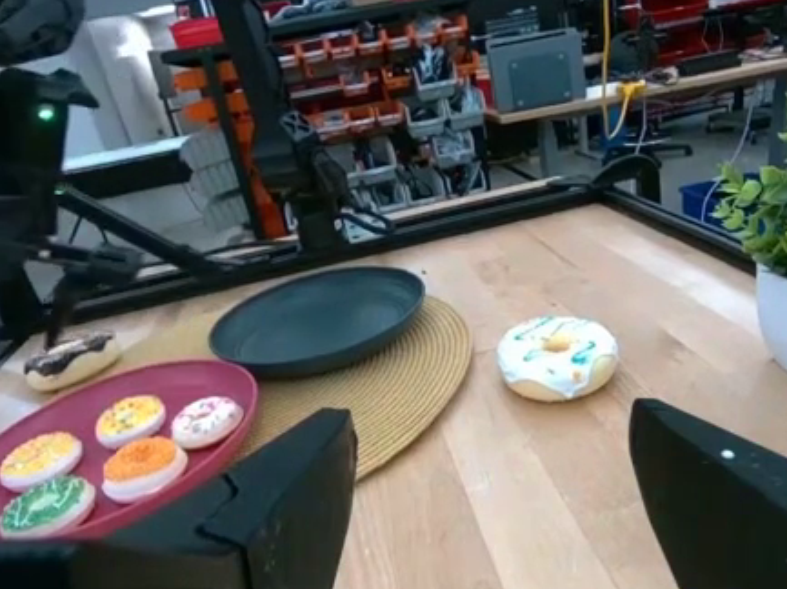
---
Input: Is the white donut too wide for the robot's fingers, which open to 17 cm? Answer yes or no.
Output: no
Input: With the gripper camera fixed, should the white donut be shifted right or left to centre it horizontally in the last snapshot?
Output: left
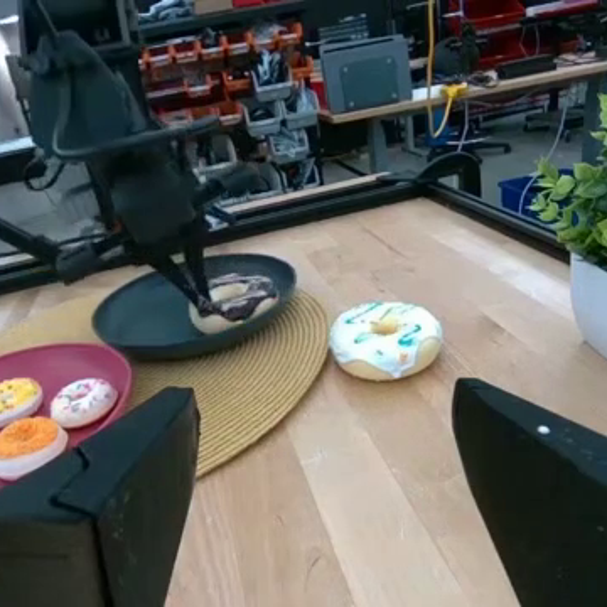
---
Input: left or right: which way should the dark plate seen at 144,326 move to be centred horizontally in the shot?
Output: right
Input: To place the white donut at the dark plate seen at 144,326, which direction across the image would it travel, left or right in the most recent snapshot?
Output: left
